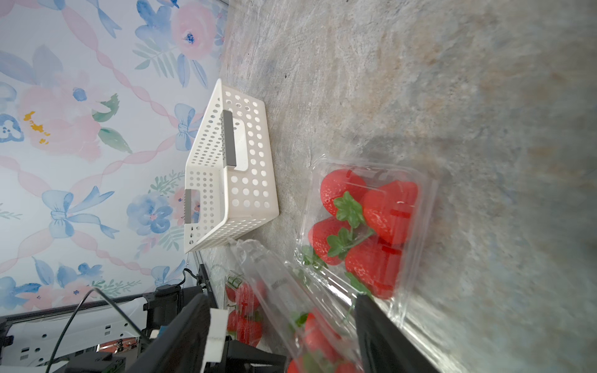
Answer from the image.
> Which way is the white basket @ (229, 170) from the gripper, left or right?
left
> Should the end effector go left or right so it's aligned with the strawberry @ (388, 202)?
right
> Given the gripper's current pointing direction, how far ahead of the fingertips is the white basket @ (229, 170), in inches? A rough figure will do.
7 in
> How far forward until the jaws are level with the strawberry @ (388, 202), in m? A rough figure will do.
0.06 m
